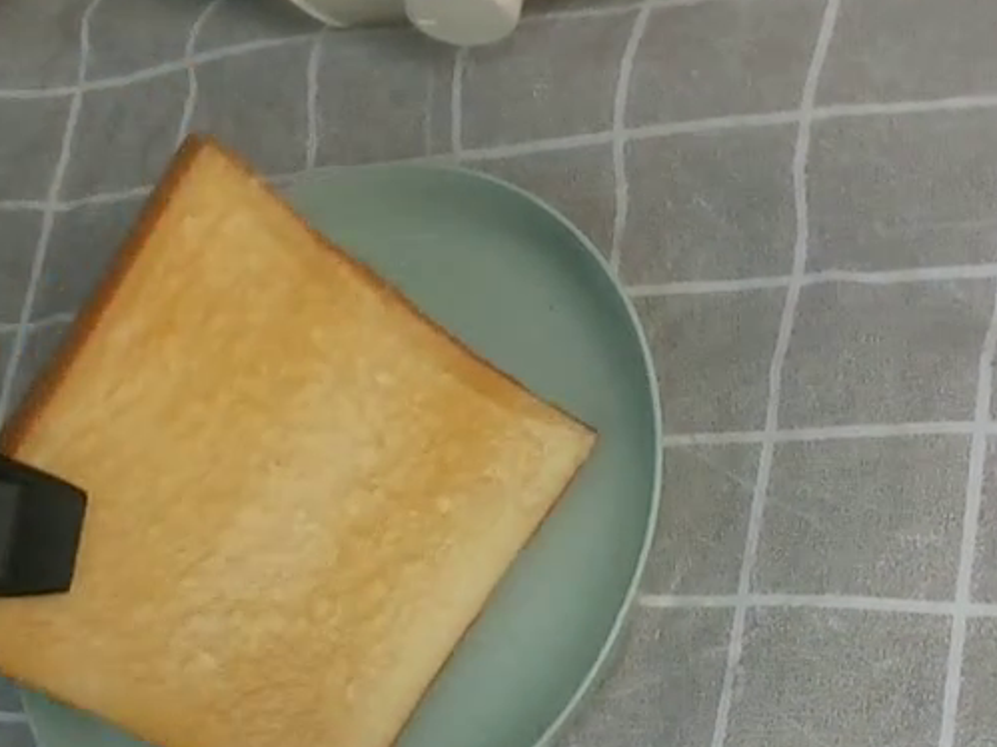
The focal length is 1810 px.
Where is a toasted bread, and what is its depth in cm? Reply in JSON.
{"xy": [324, 470], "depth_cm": 40.9}
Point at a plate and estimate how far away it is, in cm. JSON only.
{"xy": [458, 234], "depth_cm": 46.8}
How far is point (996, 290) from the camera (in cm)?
40.1
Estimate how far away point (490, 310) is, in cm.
45.9
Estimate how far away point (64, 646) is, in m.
0.403
